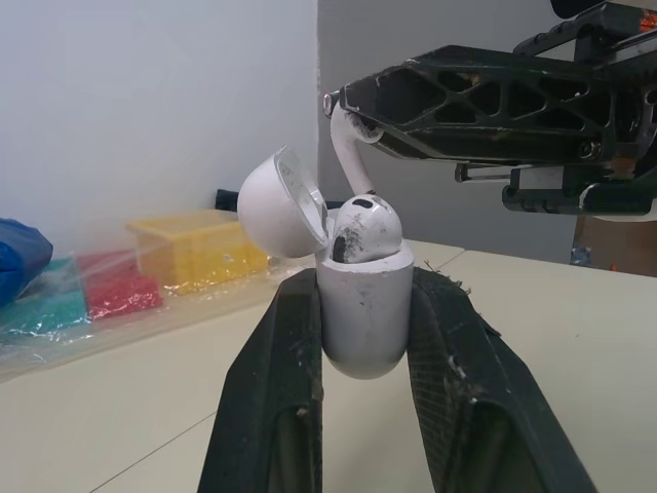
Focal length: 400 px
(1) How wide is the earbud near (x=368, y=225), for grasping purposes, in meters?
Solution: roughly 0.013 m
